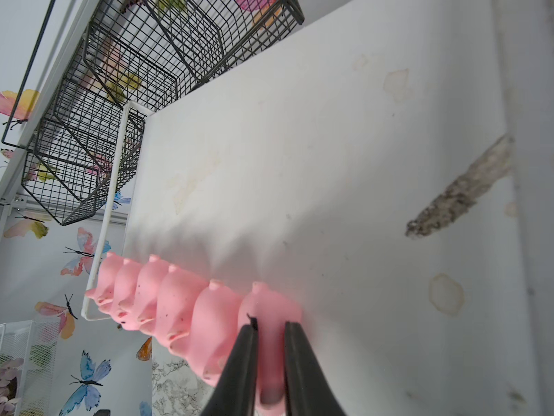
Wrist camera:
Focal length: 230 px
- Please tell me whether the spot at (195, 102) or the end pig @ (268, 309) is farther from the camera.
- The spot at (195, 102).
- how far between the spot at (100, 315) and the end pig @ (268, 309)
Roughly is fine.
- 203 mm.
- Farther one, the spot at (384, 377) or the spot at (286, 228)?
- The spot at (286, 228).
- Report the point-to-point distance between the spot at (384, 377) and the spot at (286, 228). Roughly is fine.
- 71 mm.
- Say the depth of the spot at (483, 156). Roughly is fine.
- 86 mm.
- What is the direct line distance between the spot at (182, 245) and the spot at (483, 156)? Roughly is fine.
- 176 mm.
